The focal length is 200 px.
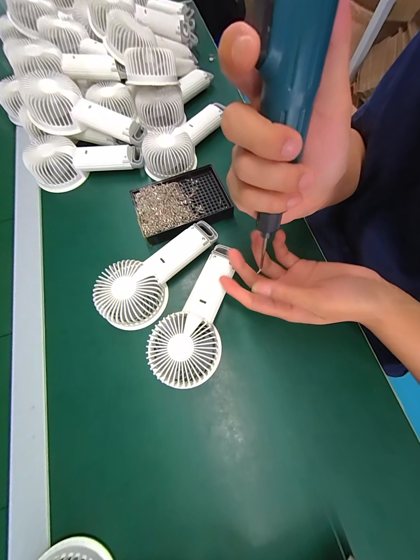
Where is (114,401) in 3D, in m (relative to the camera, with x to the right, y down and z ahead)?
(-0.113, 0.145, 0.238)

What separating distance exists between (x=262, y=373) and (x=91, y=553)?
0.779 feet

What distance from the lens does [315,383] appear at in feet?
0.793

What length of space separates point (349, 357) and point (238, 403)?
14.8 cm

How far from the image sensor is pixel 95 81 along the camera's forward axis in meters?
0.353

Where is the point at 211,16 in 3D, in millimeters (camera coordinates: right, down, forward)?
(7, -1048, 796)

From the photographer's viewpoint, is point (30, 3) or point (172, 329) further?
point (30, 3)

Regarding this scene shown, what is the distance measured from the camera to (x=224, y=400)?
236 mm

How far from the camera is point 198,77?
0.380 metres

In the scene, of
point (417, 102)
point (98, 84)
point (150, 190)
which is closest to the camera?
point (417, 102)

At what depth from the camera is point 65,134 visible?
322 mm

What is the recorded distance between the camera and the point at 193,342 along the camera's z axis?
0.724 ft

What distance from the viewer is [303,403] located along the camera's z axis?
0.235 metres

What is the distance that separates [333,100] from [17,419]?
0.412 meters

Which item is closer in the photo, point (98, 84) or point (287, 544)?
point (287, 544)

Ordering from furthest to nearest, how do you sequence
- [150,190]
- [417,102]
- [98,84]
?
[98,84] → [150,190] → [417,102]

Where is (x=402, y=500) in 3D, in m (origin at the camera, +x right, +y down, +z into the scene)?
(0.201, 0.230, 0.208)

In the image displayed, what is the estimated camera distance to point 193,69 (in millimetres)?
384

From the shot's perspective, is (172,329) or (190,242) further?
(190,242)

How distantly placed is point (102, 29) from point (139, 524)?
72.9 centimetres

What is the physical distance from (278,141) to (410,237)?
0.756 feet

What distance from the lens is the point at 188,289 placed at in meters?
0.282
